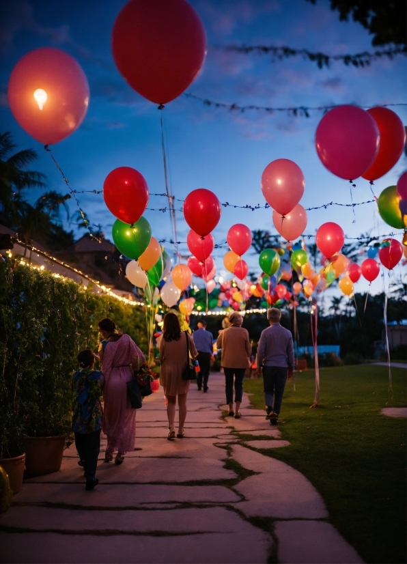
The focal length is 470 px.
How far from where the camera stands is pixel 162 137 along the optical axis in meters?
5.73

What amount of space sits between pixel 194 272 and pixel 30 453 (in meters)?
8.29

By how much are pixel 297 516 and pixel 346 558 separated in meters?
0.70

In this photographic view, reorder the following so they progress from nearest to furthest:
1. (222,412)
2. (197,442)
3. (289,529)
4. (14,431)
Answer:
(289,529)
(14,431)
(197,442)
(222,412)

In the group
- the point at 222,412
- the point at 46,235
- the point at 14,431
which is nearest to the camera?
the point at 14,431

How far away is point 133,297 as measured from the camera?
18.0 meters

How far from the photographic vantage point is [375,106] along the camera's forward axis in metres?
5.78

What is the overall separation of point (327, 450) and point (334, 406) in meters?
3.62

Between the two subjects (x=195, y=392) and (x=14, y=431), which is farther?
(x=195, y=392)

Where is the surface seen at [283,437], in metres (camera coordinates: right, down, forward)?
(1.07, 2.08, 6.34)

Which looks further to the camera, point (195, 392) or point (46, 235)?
point (46, 235)

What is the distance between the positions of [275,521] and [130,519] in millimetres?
1071

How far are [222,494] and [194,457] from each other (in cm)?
138

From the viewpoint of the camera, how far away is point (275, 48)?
473 centimetres

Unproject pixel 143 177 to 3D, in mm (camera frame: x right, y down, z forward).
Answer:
(-845, -1483, 6711)

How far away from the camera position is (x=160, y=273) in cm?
1017

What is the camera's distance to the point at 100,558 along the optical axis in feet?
9.57

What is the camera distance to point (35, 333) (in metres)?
4.88

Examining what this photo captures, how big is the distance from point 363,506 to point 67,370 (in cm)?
382

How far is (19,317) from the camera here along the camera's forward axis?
4.70 meters

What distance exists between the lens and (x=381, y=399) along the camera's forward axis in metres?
9.50

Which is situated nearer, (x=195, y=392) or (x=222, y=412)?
(x=222, y=412)

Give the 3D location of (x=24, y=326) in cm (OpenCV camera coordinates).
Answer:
(-179, 45, 473)
